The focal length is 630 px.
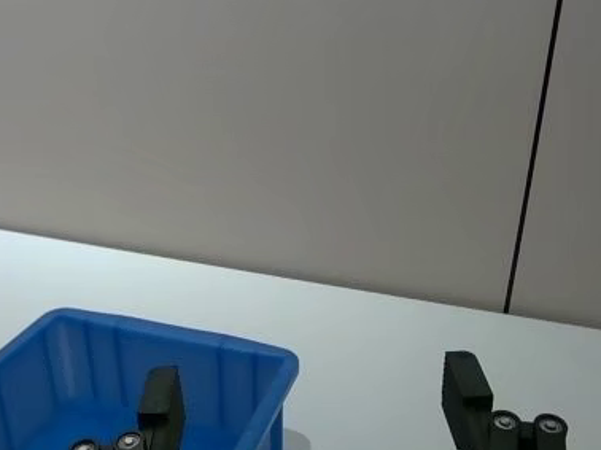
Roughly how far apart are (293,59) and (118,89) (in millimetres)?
184

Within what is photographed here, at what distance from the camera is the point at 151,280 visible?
1.999 feet

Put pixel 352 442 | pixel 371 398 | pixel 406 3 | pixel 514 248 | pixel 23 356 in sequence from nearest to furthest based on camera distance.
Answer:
pixel 23 356 < pixel 352 442 < pixel 371 398 < pixel 406 3 < pixel 514 248

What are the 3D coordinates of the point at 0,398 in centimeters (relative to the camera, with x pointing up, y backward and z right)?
(-10.5, -37.5, -18.1)

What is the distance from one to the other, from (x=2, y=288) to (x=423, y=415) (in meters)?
0.401

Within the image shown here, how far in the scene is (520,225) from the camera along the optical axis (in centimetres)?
54.2

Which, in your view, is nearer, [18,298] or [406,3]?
[406,3]

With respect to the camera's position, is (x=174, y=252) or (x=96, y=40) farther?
(x=174, y=252)

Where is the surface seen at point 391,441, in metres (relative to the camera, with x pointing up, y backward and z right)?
(-0.145, -0.422, 0.061)

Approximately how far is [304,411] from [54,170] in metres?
0.397

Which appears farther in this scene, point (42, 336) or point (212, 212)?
point (212, 212)

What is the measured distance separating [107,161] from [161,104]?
3.68 inches

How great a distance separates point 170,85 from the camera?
1.941 feet

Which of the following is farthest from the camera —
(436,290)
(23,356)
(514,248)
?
(436,290)

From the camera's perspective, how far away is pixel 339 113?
551 millimetres

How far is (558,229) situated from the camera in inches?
20.85

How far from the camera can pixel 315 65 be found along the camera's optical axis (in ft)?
1.778

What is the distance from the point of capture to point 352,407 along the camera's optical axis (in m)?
0.451

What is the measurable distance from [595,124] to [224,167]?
327 millimetres

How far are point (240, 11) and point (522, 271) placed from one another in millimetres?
337

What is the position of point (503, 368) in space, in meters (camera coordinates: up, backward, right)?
(-0.112, -0.493, 0.159)

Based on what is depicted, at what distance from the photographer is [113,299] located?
0.577 meters

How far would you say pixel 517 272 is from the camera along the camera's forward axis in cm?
55.6
